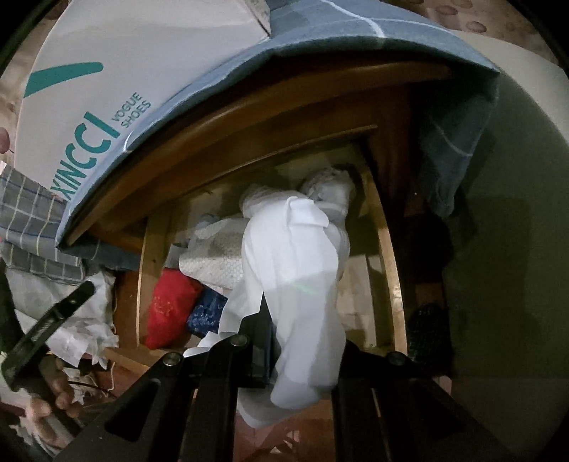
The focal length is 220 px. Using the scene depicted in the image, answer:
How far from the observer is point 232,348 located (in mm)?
77

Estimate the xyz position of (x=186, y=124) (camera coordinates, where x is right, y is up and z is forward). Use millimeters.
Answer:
(-52, 63, 98)

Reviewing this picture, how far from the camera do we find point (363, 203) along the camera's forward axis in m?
0.28

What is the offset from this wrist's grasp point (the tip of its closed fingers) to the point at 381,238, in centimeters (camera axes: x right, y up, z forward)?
(8.9, 3.9, 5.8)

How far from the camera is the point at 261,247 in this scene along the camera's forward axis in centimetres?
10.4

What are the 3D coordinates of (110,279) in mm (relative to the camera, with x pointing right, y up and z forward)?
(-874, -191, 854)

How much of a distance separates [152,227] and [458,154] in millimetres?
427

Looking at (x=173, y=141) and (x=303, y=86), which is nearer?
(x=303, y=86)

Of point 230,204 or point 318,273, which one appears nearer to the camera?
point 318,273

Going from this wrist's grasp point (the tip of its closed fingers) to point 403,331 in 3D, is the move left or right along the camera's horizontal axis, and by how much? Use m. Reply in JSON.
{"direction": "right", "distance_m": 0.099}

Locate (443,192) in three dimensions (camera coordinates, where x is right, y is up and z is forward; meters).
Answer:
(0.137, 0.042, 0.149)

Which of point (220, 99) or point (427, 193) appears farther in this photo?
point (427, 193)

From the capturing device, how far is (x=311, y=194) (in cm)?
26.4

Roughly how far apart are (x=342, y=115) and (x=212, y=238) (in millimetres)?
209

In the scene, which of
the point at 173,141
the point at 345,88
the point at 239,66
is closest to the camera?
the point at 239,66

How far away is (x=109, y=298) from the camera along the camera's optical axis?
832mm

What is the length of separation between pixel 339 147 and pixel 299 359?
0.31 m

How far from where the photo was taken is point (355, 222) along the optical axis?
0.27m

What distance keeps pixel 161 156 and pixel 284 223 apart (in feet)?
0.28

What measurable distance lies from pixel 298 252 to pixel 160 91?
0.377 ft

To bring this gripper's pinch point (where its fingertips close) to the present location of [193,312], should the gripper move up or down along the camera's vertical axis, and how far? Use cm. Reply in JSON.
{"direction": "down", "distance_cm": 6.5}

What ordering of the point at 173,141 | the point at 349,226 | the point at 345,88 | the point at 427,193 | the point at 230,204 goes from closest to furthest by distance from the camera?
1. the point at 345,88
2. the point at 173,141
3. the point at 427,193
4. the point at 349,226
5. the point at 230,204

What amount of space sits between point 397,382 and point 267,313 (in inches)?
2.46

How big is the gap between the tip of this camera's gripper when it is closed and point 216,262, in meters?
0.14

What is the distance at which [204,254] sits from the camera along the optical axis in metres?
0.26

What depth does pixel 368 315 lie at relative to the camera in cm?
23.0

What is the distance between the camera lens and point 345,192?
0.25m
